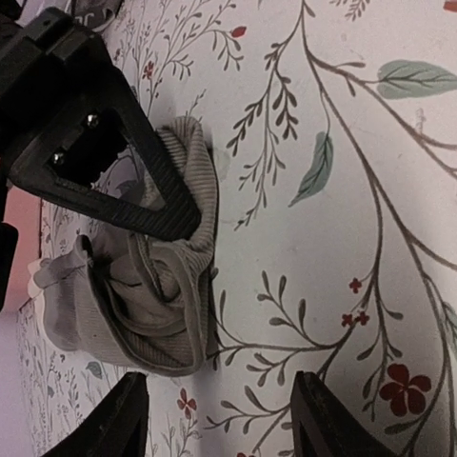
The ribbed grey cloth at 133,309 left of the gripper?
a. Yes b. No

a.

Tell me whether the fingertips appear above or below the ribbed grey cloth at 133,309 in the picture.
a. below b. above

a.

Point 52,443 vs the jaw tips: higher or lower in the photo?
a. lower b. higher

a.

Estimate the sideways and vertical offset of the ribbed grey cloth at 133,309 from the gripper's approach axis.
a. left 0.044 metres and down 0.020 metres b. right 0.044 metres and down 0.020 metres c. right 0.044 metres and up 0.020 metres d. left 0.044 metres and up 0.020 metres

a.

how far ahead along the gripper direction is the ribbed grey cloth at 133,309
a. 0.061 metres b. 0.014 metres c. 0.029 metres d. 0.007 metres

a.

